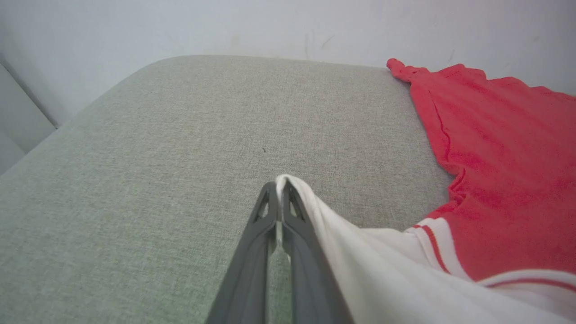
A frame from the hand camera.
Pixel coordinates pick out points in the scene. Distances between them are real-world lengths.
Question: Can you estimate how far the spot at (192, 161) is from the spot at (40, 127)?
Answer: about 84.6 centimeters

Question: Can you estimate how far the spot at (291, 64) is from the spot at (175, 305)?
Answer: about 28.8 centimeters

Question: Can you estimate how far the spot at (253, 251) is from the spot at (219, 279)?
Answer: about 6.6 centimeters

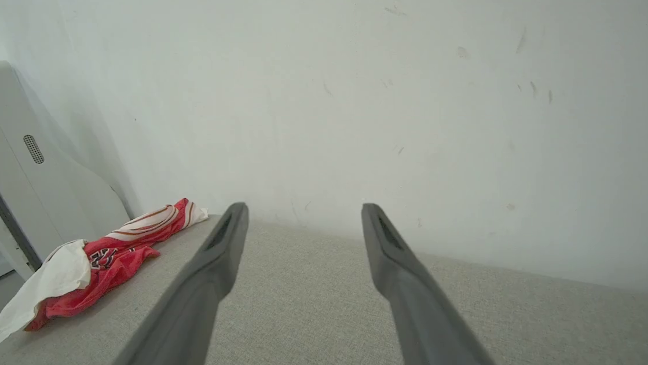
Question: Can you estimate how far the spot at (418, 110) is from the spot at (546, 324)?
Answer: about 28.8 centimeters

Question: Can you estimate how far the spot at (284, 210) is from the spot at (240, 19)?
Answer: about 38.9 centimeters

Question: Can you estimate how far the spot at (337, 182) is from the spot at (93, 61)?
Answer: about 82.2 centimeters

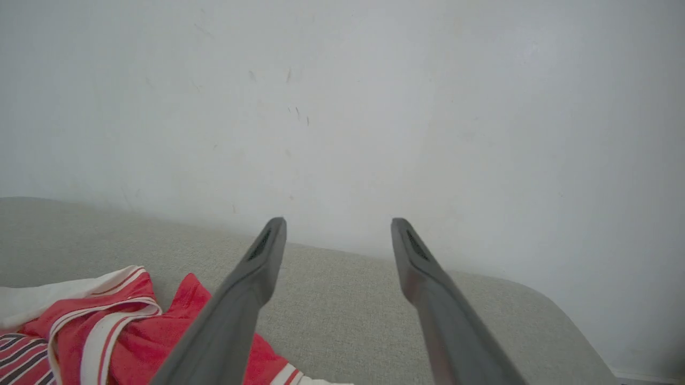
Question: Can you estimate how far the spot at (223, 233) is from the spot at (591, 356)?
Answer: about 55.3 centimeters

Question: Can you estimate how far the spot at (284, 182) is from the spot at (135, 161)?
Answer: about 32.5 centimeters

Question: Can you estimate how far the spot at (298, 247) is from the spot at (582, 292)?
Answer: about 57.1 centimeters

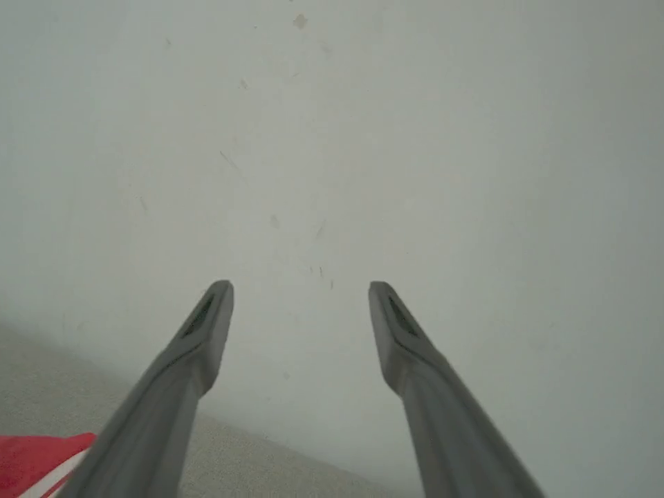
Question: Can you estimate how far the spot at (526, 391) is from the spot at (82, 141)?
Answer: about 70.0 centimeters

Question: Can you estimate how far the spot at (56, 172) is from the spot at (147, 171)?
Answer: about 16.6 centimeters

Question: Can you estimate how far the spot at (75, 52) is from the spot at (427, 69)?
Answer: about 49.4 centimeters

